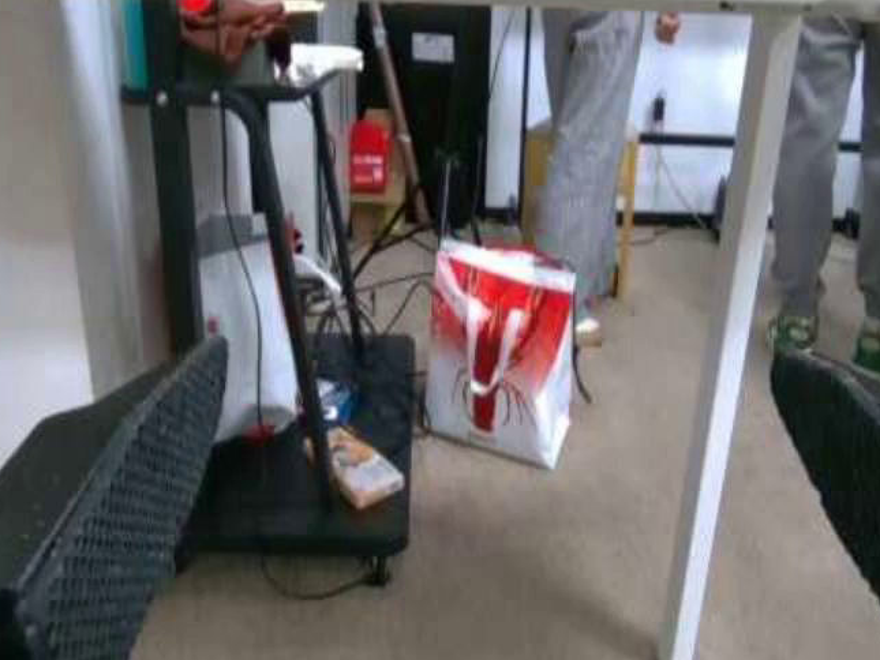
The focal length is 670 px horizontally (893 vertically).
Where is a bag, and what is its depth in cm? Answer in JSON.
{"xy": [500, 390], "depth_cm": 130.0}
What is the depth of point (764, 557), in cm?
111.7
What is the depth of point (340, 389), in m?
1.35
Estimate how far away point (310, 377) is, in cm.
100.2
